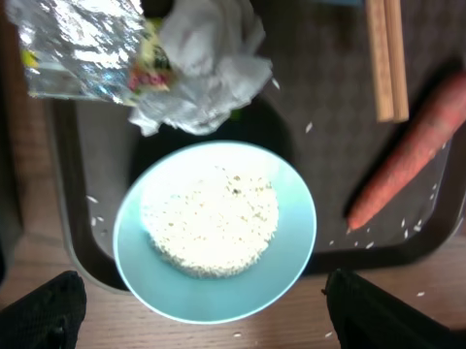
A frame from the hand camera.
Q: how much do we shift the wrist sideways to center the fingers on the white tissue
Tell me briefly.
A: 0.2 centimetres right, roughly.
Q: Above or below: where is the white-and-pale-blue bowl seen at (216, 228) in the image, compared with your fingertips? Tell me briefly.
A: The white-and-pale-blue bowl seen at (216, 228) appears above the fingertips in the image.
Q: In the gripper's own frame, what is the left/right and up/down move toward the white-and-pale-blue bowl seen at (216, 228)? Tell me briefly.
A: It's 0.9 centimetres right and 5.5 centimetres down.
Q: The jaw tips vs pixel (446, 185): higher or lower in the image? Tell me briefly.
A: In the image, the jaw tips appear lower than pixel (446, 185).
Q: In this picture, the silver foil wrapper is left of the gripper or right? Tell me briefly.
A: The answer is left.
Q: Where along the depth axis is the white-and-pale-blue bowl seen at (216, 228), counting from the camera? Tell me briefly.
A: Approximately 21.5 centimetres.
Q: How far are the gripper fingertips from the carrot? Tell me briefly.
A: Approximately 19.4 centimetres.
